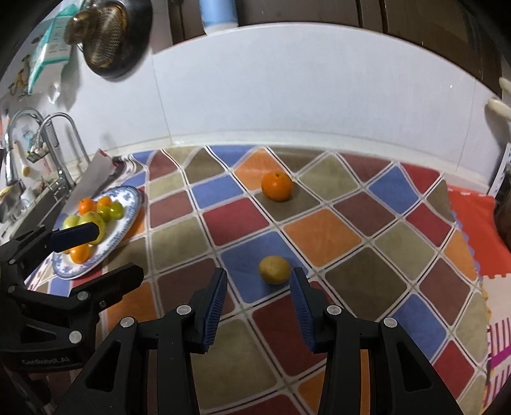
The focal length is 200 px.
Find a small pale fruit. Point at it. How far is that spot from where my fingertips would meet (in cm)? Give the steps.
Where the fingertips would meet: pixel (259, 273), depth ≈ 12.9 cm
Small pale fruit: pixel (274, 268), depth ≈ 16.6 cm
Forward = object depth - fingertip depth = 16.6 - 12.9 = 3.7 cm
Right of the fingertips ≈ 1.3 cm
Down from the fingertips ≈ 0.6 cm
Total distance = sqrt(forward^2 + right^2 + down^2) = sqrt(3.7^2 + 1.3^2 + 0.6^2) = 4.0 cm
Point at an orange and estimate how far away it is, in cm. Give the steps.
Location: (275, 185)
Edges: (261, 185), (293, 185)
Span in the image = 293 - 261 = 32 px
True span ≈ 4.2 cm
Depth = focal length * true span / span in the image = 200 * 4.2 / 32 = 26.2 cm
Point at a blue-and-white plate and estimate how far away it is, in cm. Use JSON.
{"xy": [128, 195], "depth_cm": 30.3}
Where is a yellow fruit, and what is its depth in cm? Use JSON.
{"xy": [91, 216], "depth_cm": 21.4}
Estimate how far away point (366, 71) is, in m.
0.192
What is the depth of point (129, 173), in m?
0.400
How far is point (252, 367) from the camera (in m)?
0.122
